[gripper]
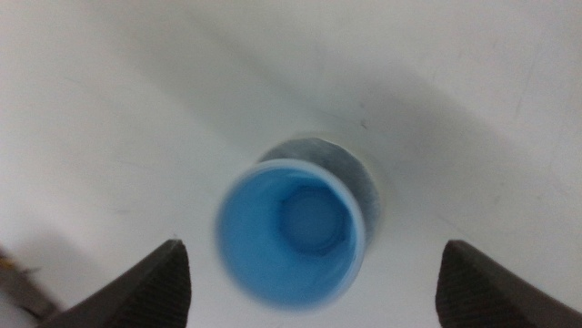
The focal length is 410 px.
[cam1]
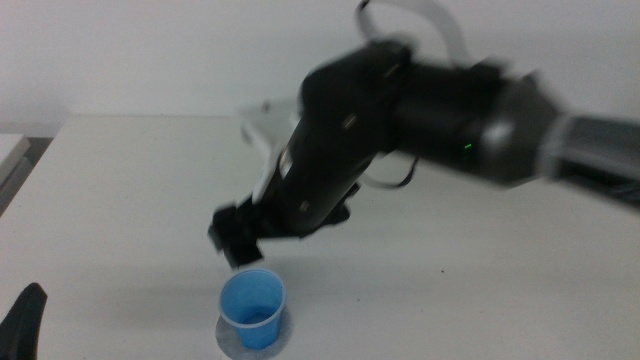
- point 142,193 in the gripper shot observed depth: 27.5 cm
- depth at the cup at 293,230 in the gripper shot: 25.1 cm
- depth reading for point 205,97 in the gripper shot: 26.4 cm
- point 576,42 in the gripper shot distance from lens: 22.4 cm
